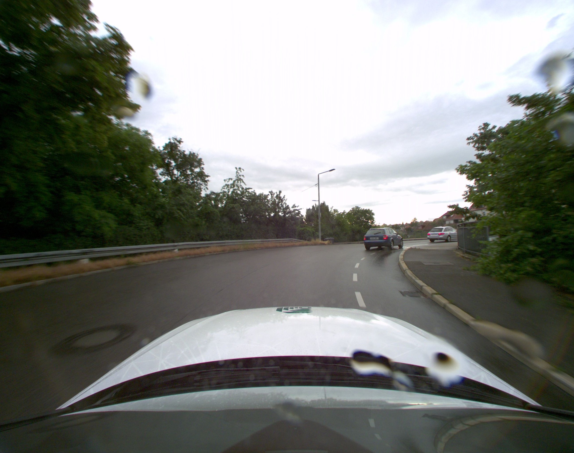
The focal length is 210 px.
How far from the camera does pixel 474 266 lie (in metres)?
6.11

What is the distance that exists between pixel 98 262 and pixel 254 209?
1336cm

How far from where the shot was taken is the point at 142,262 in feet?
28.5

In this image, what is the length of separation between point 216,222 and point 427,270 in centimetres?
1598

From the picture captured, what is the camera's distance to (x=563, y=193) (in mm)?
4516

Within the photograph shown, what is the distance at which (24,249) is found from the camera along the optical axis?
8250 millimetres

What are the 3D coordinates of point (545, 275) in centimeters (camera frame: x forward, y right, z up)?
(447, 530, -103)

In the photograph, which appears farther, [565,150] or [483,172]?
[483,172]

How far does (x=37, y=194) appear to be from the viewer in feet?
25.6

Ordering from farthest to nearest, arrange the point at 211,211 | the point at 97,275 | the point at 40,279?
the point at 211,211
the point at 97,275
the point at 40,279

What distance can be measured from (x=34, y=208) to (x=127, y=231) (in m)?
3.82

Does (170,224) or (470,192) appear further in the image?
(170,224)

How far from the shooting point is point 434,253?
9172 mm

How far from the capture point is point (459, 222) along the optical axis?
9.56 m

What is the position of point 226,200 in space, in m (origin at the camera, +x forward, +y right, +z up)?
(21.96, -6.62, 2.50)

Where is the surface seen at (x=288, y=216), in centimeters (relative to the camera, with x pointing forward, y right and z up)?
(2488, -28, 104)

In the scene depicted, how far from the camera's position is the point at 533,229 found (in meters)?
5.03

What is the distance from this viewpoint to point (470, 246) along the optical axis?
7.98 m

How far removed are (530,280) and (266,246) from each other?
15.2m

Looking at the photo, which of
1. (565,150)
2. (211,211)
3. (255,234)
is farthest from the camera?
(255,234)

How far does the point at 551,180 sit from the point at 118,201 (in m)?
15.9

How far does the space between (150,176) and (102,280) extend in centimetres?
1076

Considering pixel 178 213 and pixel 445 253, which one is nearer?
pixel 445 253
